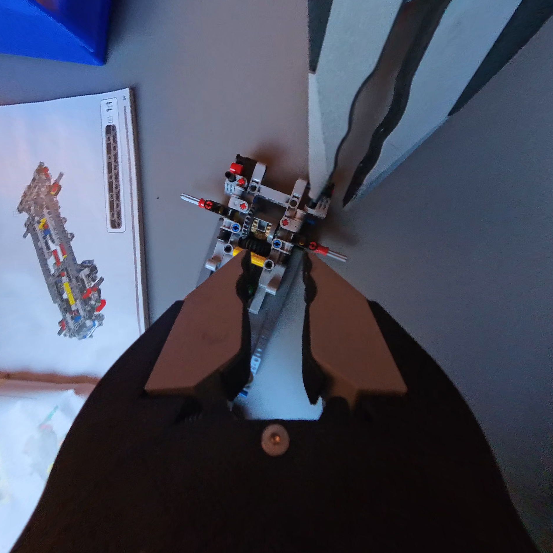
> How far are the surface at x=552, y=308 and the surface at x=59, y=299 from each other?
15.9 inches.
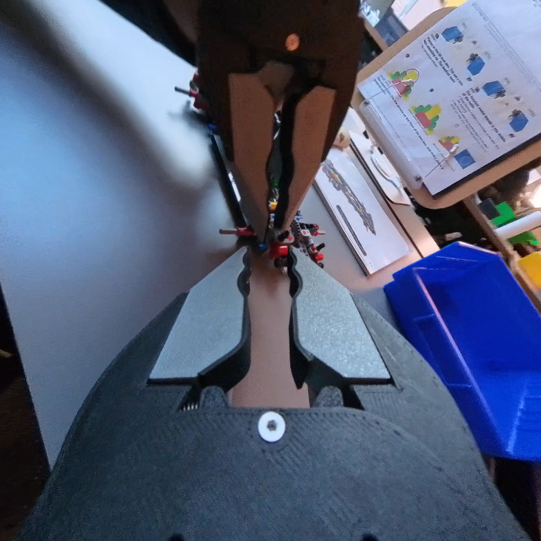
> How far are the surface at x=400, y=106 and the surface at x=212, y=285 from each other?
22.6 inches.
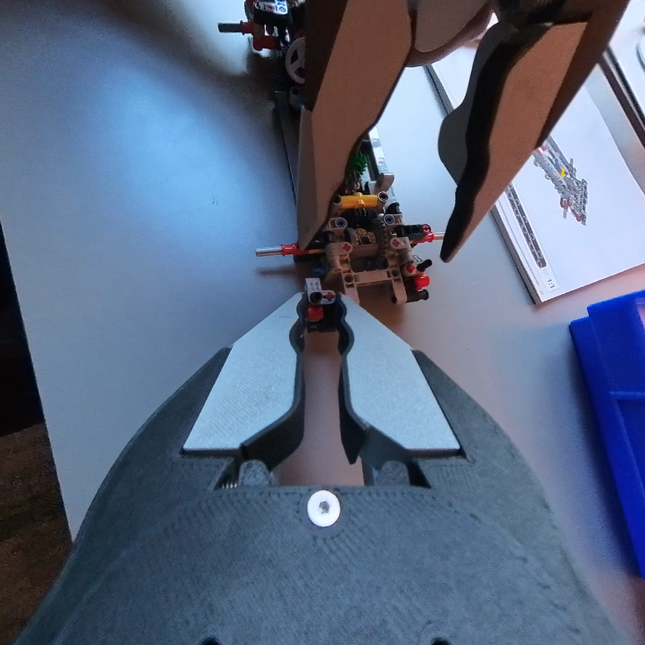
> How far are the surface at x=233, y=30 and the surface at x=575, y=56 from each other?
8.2 inches.
